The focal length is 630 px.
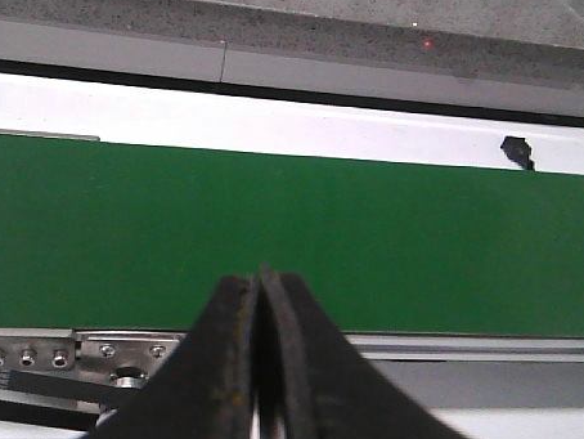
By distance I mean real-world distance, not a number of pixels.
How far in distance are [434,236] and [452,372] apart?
0.088 m

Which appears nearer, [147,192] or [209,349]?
[209,349]

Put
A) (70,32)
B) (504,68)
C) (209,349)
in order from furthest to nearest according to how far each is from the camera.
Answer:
(504,68) → (70,32) → (209,349)

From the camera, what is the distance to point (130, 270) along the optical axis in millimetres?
339

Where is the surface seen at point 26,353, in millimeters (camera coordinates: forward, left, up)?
(298, 125, -63)

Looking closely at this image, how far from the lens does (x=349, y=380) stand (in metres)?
0.081

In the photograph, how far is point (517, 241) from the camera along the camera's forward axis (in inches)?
16.73

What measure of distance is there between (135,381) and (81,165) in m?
0.143

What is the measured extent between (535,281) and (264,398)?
0.325m

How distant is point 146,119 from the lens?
55.5 centimetres

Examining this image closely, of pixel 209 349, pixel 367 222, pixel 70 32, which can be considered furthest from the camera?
pixel 70 32

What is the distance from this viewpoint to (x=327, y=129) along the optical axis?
60.2 cm

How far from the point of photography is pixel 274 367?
104mm

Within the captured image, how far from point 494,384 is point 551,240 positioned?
0.330ft

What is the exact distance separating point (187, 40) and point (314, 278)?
0.991 feet

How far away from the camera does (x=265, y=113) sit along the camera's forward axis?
1.971 feet

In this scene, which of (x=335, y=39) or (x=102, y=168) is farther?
(x=335, y=39)

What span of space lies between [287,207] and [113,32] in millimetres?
269

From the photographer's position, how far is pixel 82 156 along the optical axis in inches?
15.58

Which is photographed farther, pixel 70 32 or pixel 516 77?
pixel 516 77

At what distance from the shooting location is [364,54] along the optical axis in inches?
23.64

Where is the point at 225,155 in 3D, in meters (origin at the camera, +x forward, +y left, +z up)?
(0.428, 0.045, 0.044)

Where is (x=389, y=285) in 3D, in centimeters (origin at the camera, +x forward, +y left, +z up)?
(37.2, -5.6, -3.7)
